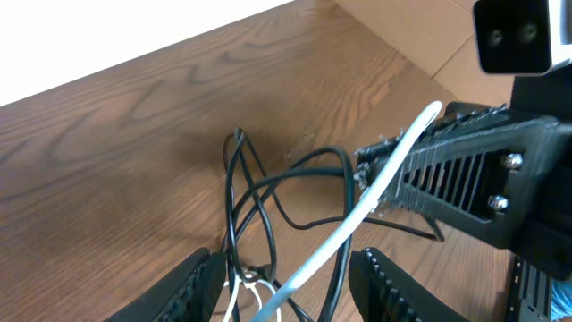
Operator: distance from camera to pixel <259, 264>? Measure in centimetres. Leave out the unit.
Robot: 38.3
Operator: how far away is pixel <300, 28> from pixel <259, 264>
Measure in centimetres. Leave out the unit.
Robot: 57.1
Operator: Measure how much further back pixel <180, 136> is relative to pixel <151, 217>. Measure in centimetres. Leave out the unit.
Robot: 7.5
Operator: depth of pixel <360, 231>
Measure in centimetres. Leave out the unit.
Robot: 46.1
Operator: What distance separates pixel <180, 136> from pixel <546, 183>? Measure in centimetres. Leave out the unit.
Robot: 42.3
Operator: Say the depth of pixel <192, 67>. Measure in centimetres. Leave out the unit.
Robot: 52.5
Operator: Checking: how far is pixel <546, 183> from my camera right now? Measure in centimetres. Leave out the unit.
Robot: 13.9
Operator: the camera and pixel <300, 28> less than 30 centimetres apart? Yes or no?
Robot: no
